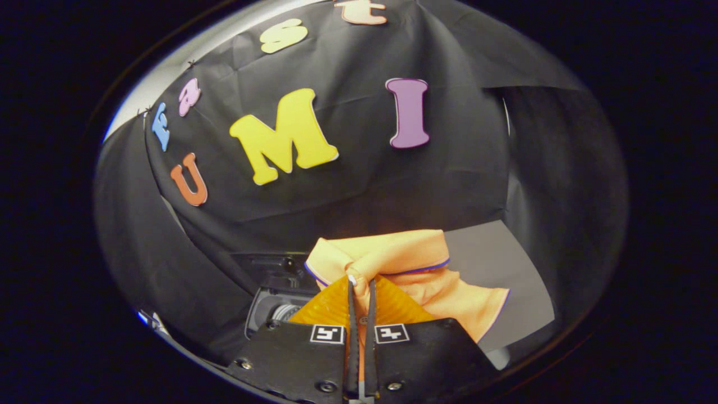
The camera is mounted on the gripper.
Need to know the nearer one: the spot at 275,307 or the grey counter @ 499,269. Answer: The grey counter @ 499,269 is closer.
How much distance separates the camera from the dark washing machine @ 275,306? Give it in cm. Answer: Around 52.4 cm.
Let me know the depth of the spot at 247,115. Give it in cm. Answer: 46.2 cm, roughly.
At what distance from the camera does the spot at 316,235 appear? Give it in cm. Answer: It's 78.5 cm away.
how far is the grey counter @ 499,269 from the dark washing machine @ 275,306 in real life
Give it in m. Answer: Somewhere around 0.840 m.
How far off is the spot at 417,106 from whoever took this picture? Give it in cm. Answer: The camera is 48.3 cm from the spot at 417,106.
